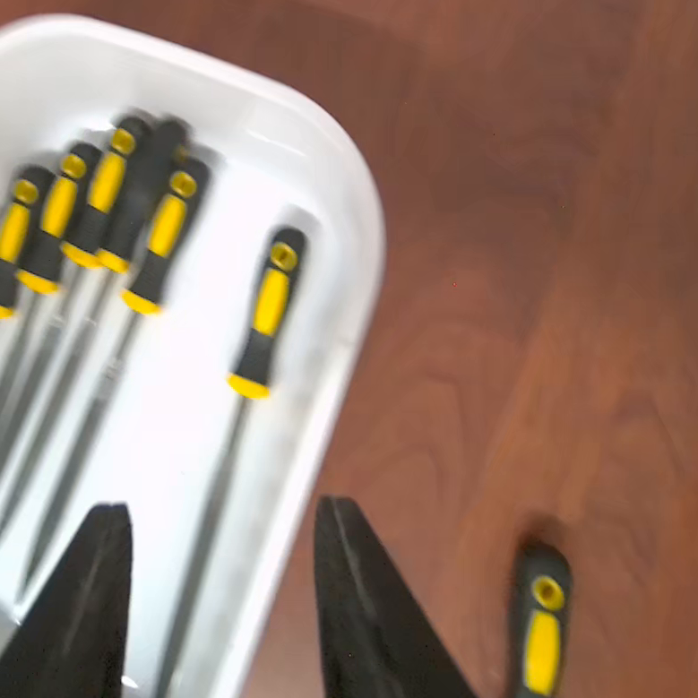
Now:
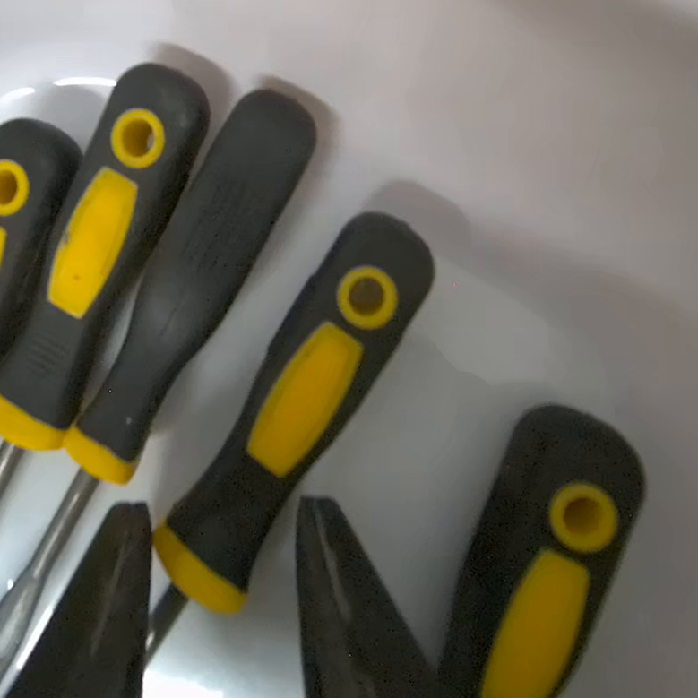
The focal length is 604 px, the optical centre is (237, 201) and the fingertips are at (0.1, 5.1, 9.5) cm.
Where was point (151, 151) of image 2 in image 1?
[129, 146]
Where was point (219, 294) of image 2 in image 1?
[156, 195]
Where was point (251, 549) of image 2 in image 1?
[158, 289]
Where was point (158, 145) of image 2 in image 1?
[131, 144]
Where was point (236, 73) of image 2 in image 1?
[157, 115]
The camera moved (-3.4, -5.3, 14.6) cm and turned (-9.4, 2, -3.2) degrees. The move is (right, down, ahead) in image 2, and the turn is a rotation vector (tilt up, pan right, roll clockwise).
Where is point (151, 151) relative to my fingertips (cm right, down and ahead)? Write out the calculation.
In image 1: (129, 146)
Lens distortion: small, but non-square pixels can throw off triangulation
Depth ≈ 9.0 cm
Right of the camera = (x - centre x) * depth / focal length = (151 - 237) * 9.0 / 604 = -1.3 cm
Down from the camera = (y - centre y) * depth / focal length = (151 - 201) * 9.0 / 604 = -0.7 cm
Offset = (right, down, depth) - fingertips = (-1.3, -0.7, 9.0) - (0.1, 5.1, 9.5) = (-1.4, -5.8, -0.5) cm
If I closed now, would that point be between the fingertips? no
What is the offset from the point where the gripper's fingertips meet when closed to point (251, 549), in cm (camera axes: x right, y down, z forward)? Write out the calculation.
In image 1: (158, 289)
Lens distortion: small
With the camera's turn undone = (158, 289) rotated by (9.4, -2, 3.2) degrees = (135, 184)
Parallax in y = 184 - 549 = -365 px
Pixels from centre = 184 - 201 = -17 px
Depth = (focal length * move down - pixels from centre * move ahead) / parallax = (604 * (-5.3) - (-17) * 14.6) / (-365) = (-3201.2 - (-248.2)) / (-365) = -2953 / (-365) = 8.1 cm
Right of the camera ≈ 0.2 cm
Down from the camera ≈ 4.3 cm
Offset = (right, down, depth) - fingertips = (0.2, 4.3, 8.1) - (0.1, 5.1, 9.5) = (0.1, -0.8, -1.4) cm
If I closed now, would that point be between the fingertips? maybe
